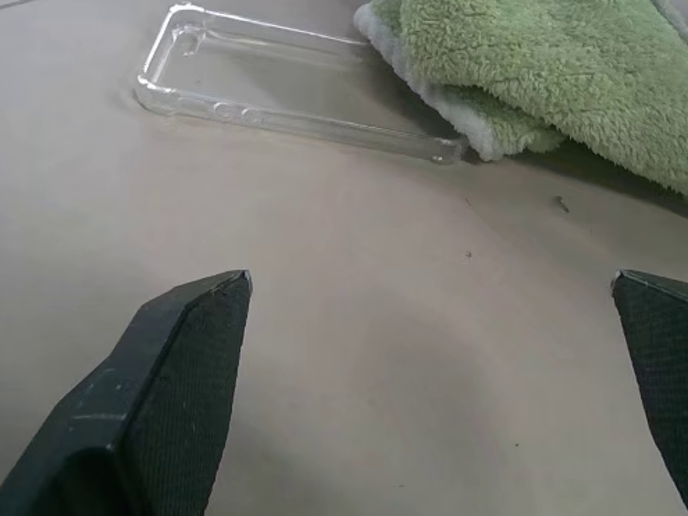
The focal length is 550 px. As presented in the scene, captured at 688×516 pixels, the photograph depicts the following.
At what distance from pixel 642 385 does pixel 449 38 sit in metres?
0.124

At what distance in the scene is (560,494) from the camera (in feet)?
0.396

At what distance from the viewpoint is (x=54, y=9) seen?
20.7 centimetres

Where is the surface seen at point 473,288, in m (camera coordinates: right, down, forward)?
(0.038, 0.009, 0.160)

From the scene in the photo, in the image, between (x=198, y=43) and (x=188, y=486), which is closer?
(x=188, y=486)

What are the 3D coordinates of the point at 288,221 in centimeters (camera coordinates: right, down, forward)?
(-1.6, -1.1, 16.5)

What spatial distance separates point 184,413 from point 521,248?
0.425 feet

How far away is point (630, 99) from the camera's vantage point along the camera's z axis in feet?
0.569

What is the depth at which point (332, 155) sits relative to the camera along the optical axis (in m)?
0.186

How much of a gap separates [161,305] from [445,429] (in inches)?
3.09

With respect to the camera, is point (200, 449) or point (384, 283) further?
point (384, 283)

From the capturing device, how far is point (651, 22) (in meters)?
0.180

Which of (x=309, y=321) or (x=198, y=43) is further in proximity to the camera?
(x=198, y=43)

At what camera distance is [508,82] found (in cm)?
17.2

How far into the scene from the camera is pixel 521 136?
183 mm

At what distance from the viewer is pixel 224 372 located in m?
0.087

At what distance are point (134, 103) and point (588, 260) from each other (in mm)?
158
